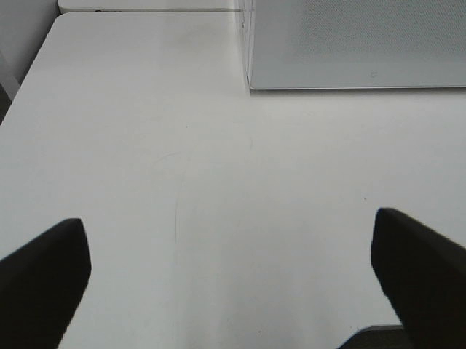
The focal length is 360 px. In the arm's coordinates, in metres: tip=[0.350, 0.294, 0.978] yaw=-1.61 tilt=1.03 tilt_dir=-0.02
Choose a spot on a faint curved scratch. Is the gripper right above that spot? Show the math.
Faint curved scratch: pixel (169, 155)
Where the gripper would land: below the image
Offset right in the image: about -0.080 m
Offset up in the image: about 0.240 m
Image right, in the arm's axes = (cos(yaw), sin(yaw)) = (cos(-1.61), sin(-1.61)) = (-0.039, -0.999)
Image up, in the arm's axes = (-sin(yaw), cos(yaw)) = (0.999, -0.039)
Move = offset right * image right + offset up * image up = -0.080 * (-0.039, -0.999) + 0.240 * (0.999, -0.039) = (0.243, 0.071) m
Goal = tip + move = (0.350, 0.294) + (0.243, 0.071) = (0.593, 0.365) m
Length of the move = sqrt(0.243^2 + 0.071^2) = 0.253 m
Lined up (within 0.02 m)? 0.253 >= 0.02, so no
